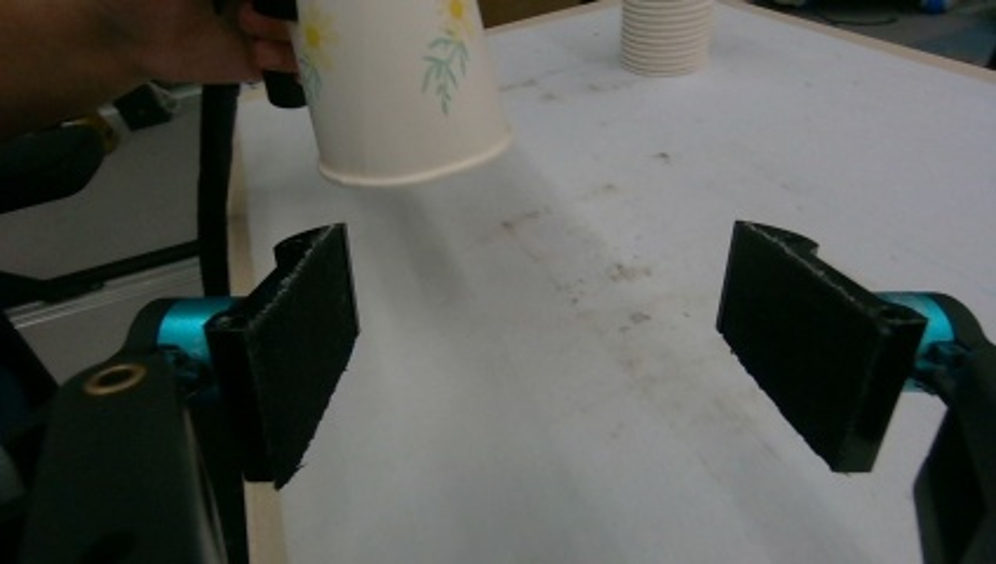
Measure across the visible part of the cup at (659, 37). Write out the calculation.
Real span ~ 6.9 cm
Opposite edges: (623, 37), (710, 37)
Apparent span = 710 - 623 = 87 px
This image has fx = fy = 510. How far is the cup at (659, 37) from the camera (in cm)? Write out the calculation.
Distance from the camera = focal length * real span / apparent span = 510 * 6.9 / 87 = 40.4 cm
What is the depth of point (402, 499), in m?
0.18
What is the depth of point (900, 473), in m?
0.17
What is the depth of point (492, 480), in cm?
18.1
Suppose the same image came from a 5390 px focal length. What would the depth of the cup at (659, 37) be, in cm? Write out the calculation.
Distance from the camera = focal length * real span / apparent span = 5390 * 6.9 / 87 = 427.5 cm
